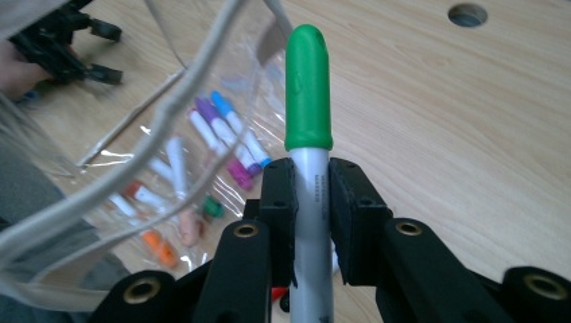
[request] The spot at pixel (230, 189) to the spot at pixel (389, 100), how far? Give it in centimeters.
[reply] 21.3 centimeters
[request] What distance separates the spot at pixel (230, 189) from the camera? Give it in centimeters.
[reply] 32.3 centimeters
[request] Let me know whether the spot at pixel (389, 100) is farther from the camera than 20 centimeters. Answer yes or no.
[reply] Yes
